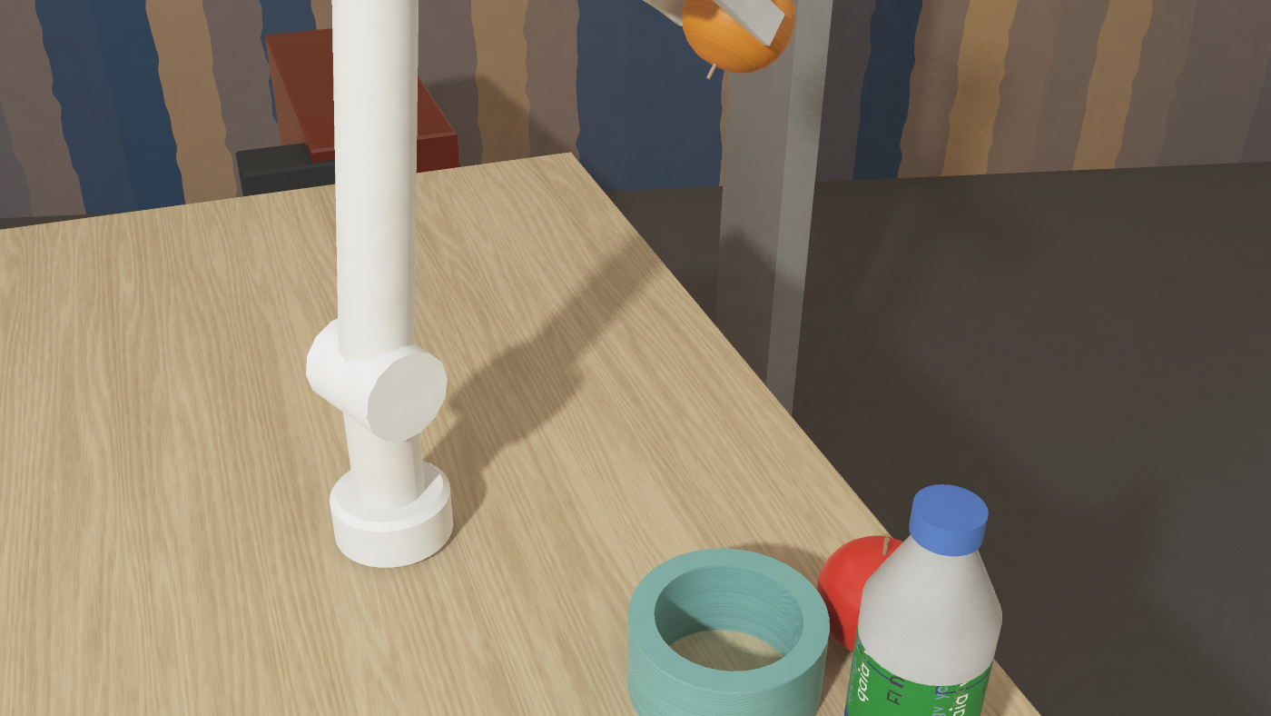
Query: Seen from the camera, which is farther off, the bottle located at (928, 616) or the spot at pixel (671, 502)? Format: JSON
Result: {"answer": "spot at pixel (671, 502)"}
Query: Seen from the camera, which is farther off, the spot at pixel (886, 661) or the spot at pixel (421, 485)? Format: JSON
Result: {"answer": "spot at pixel (421, 485)"}
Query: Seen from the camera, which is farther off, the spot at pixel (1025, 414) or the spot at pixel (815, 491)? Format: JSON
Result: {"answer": "spot at pixel (1025, 414)"}
